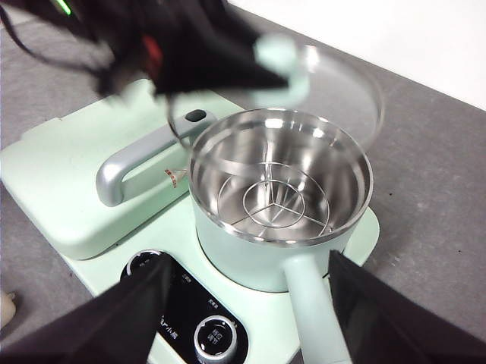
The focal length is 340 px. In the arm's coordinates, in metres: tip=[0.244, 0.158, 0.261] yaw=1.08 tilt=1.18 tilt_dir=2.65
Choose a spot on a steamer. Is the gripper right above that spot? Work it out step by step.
Steamer: at (280, 190)
Spot straight below the gripper: below the image
Offset right in the image ≈ 0.032 m
Offset up in the image ≈ 0.171 m
Image right, in the arm's axes = (cos(yaw), sin(yaw)) = (cos(1.08), sin(1.08)) = (0.471, 0.882)
Image up, in the arm's axes = (-sin(yaw), cos(yaw)) = (-0.882, 0.471)
Move = offset right * image right + offset up * image up = 0.032 * (0.471, 0.882) + 0.171 * (-0.882, 0.471) = (-0.136, 0.109) m
New position = tip + move = (0.244, 0.158) + (-0.136, 0.109) = (0.108, 0.267) m
Length of the move = sqrt((-0.136)^2 + 0.109^2) = 0.174 m
Lined up (within 0.02 m)? 0.174 >= 0.02, so no
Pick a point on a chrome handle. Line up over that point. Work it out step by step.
Chrome handle: at (137, 151)
Spot straight below the gripper: below the image
Offset right in the image ≈ -0.101 m
Offset up in the image ≈ 0.175 m
Image right, in the arm's axes = (cos(yaw), sin(yaw)) = (cos(1.08), sin(1.08)) = (0.471, 0.882)
Image up, in the arm's axes = (-sin(yaw), cos(yaw)) = (-0.882, 0.471)
Move = offset right * image right + offset up * image up = -0.101 * (0.471, 0.882) + 0.175 * (-0.882, 0.471) = (-0.202, -0.007) m
New position = tip + move = (0.244, 0.158) + (-0.202, -0.007) = (0.042, 0.151) m
Length of the move = sqrt((-0.202)^2 + (-0.007)^2) = 0.202 m
Lined up already (within 0.02 m)? 0.202 >= 0.02, so no
